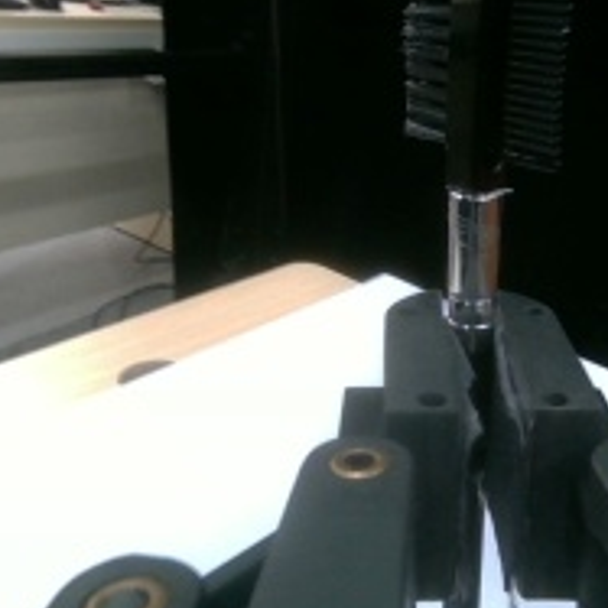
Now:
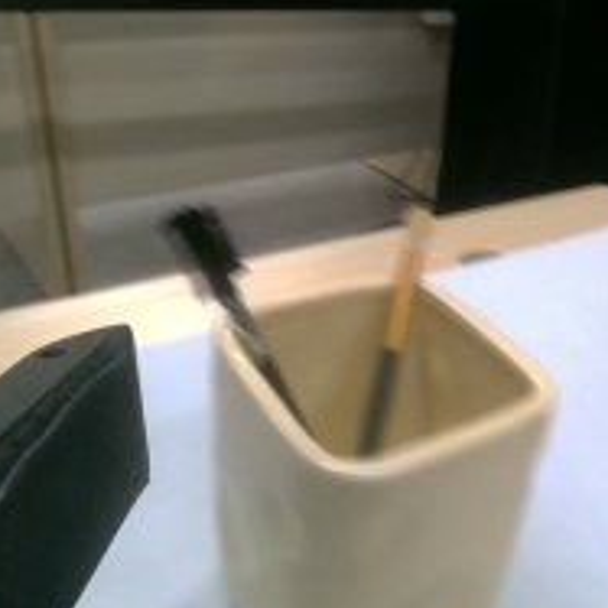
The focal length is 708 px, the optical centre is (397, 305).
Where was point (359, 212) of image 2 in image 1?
[103, 282]
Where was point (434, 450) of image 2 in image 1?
out of view
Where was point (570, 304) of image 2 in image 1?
[228, 419]
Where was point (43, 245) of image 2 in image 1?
out of view
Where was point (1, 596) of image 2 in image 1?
on the gripper
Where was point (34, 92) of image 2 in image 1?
out of view
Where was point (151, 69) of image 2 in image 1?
out of view
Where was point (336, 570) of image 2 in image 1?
out of view
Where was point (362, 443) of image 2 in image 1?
out of view
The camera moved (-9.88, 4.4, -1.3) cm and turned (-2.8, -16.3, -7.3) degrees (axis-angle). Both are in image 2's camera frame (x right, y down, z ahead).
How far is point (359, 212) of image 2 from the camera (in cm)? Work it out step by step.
Match in image 1: (103, 282)
Lens distortion: small
Without the rotation = (103, 282) rotated by (2.8, 16.3, 7.3) degrees = (325, 228)
Parallax in x = 325 − 359 = -34 px
Pixels from centre = 325 − 397 = -72 px
Depth = (focal length × move right − pixels from centre × move ahead) ÷ parallax = (708 × (-9.88) − (-72) × (-1.3)) ÷ (-34) = (-6995.04 − 93.6) ÷ (-34) = -7088.64 ÷ (-34) = 208.5 cm
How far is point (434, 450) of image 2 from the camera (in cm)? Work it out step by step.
Match in image 1: out of view, so can't triangulate
Depth ≈ 17.5 cm
